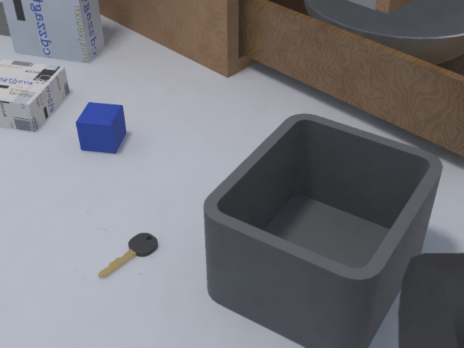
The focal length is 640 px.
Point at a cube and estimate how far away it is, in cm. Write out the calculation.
Position in the image: (101, 127)
Edges: (76, 125), (126, 129)
Span in the image = sqrt((126 - 76)^2 + (129 - 125)^2) = 50 px
Actual span: about 4.4 cm
Distance from the camera = focal length * actual span / span in the image = 640 * 4.4 / 50 = 56.3 cm
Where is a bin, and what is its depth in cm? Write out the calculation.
Position in the image: (324, 214)
Edges: (277, 334), (345, 125)
Span in the image = sqrt((345 - 277)^2 + (334 - 125)^2) = 220 px
Actual span: about 14.7 cm
Distance from the camera = focal length * actual span / span in the image = 640 * 14.7 / 220 = 42.8 cm
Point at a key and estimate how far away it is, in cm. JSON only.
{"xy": [135, 249], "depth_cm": 43.9}
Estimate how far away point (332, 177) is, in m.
0.46
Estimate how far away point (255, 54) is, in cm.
61.9
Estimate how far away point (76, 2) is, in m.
0.61
